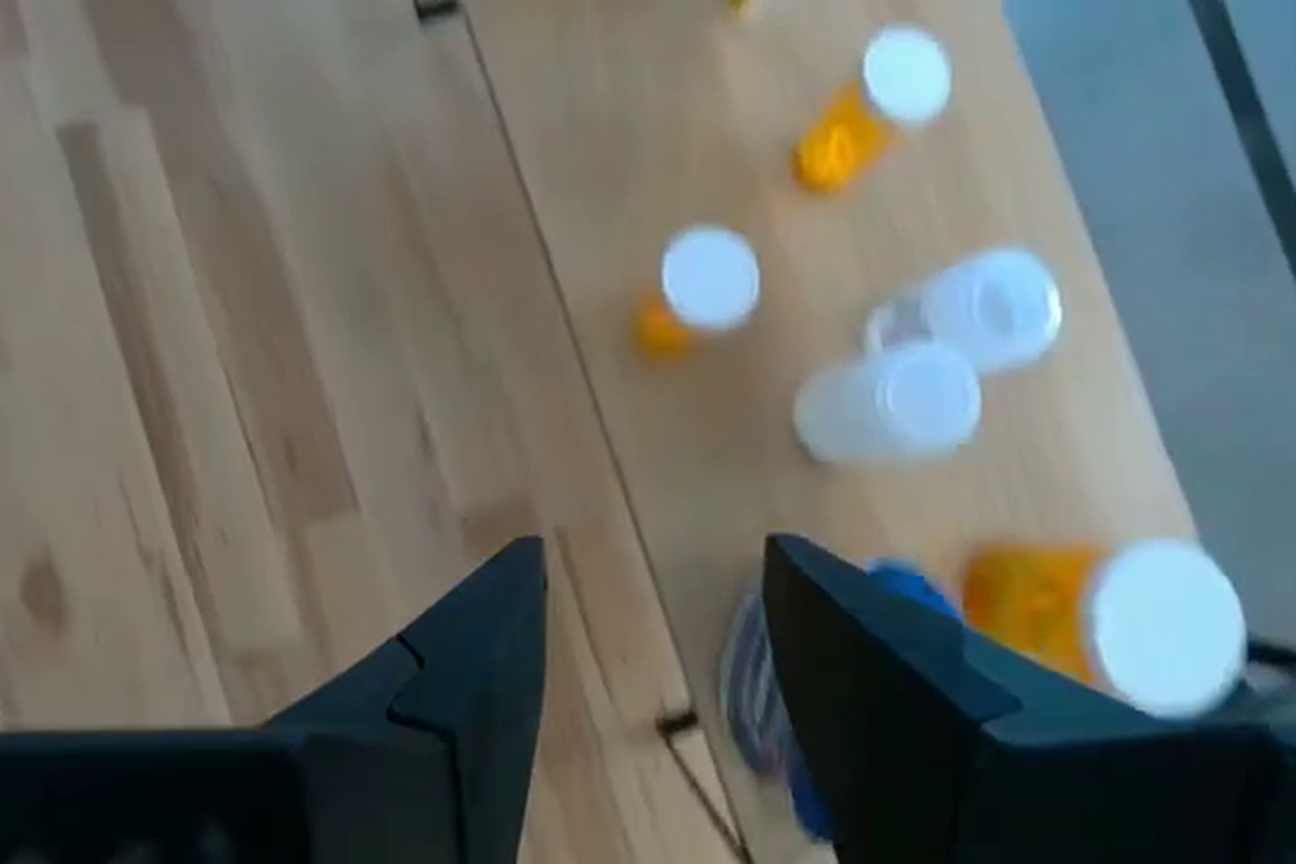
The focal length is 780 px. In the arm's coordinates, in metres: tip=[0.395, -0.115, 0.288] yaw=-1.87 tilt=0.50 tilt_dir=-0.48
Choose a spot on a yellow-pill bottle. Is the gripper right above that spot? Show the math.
Yellow-pill bottle: pixel (891, 104)
Where the gripper would land: (558, 544)
Error right in the image ≈ 0.081 m
Error up in the image ≈ 0.124 m
Image right, in the arm's axes = (cos(yaw), sin(yaw)) = (cos(-1.87), sin(-1.87)) = (-0.295, -0.956)
Image up, in the arm's axes = (-sin(yaw), cos(yaw)) = (0.956, -0.295)
Move = error right × image right + error up × image up = 0.081 × (-0.295, -0.956) + 0.124 × (0.956, -0.295) = (0.095, -0.114) m
Target = tip + move = (0.395, -0.115) + (0.095, -0.114) = (0.490, -0.229) m
Distance to move = √(0.095² + (-0.114)²) = 0.148 m
Lined up (within 0.02 m)? 0.148 ≥ 0.02, so no
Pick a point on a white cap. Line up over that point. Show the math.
White cap: pixel (1162, 603)
Where the gripper would land: (558, 544)
Error right in the image ≈ 0.151 m
Error up in the image ≈ -0.013 m
Image right, in the arm's axes = (cos(yaw), sin(yaw)) = (cos(-1.87), sin(-1.87)) = (-0.295, -0.956)
Image up, in the arm's axes = (-sin(yaw), cos(yaw)) = (0.956, -0.295)
Move = error right × image right + error up × image up = 0.151 × (-0.295, -0.956) + (-0.013) × (0.956, -0.295) = (-0.057, -0.141) m
Target = tip + move = (0.395, -0.115) + (-0.057, -0.141) = (0.338, -0.256) m
Distance to move = √((-0.057)² + (-0.141)²) = 0.152 m
Lined up already (within 0.02 m)? 0.152 ≥ 0.02, so no
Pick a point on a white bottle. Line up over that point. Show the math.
White bottle: pixel (987, 308)
Where the gripper would land: (558, 544)
Error right in the image ≈ 0.114 m
Error up in the image ≈ 0.071 m
Image right, in the arm's axes = (cos(yaw), sin(yaw)) = (cos(-1.87), sin(-1.87)) = (-0.295, -0.956)
Image up, in the arm's axes = (-sin(yaw), cos(yaw)) = (0.956, -0.295)
Move = error right × image right + error up × image up = 0.114 × (-0.295, -0.956) + 0.071 × (0.956, -0.295) = (0.034, -0.130) m
Target = tip + move = (0.395, -0.115) + (0.034, -0.130) = (0.429, -0.245) m
Distance to move = √(0.034² + (-0.130)²) = 0.134 m
Lined up already (within 0.02 m)? 0.134 ≥ 0.02, so no
